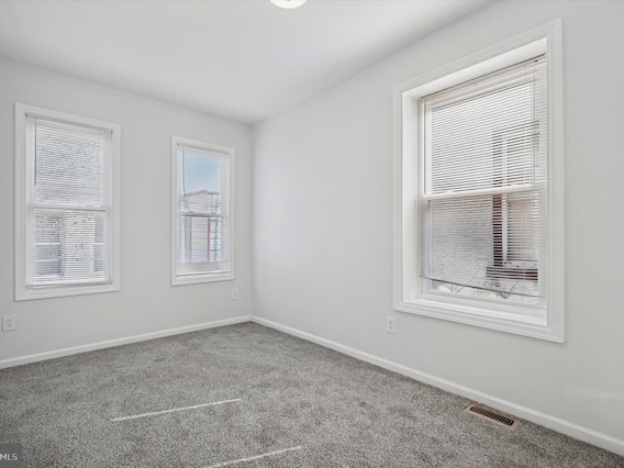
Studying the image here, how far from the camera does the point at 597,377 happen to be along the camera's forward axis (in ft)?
6.33

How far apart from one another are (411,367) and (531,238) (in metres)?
1.26

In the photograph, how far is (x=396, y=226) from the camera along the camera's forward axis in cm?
290

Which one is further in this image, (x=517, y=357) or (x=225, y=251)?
(x=225, y=251)

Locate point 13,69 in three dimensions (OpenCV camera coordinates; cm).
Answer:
(-250, -137, 290)

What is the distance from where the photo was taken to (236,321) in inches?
173

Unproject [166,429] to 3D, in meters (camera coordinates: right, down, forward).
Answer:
(-0.82, 1.10, 1.99)

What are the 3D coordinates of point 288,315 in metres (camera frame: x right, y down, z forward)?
(-0.27, 0.92, 4.02)

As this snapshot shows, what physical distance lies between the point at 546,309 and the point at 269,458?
1.77 metres

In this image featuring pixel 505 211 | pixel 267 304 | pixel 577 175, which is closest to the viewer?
pixel 577 175

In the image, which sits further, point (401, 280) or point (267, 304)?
point (267, 304)

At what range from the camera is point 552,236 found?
2075 mm

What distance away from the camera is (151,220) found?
370 cm

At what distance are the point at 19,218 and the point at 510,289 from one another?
3825 millimetres

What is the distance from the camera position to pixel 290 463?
172 cm

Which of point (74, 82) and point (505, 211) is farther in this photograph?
point (74, 82)

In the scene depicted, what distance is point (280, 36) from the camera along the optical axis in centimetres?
265

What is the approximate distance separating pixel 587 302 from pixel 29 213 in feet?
13.4

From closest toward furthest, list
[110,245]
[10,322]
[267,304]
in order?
[10,322], [110,245], [267,304]

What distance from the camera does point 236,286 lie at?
4.45 meters

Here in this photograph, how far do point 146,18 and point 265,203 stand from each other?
7.65 feet

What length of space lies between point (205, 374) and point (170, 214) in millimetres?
1826

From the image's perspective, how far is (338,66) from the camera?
10.2ft
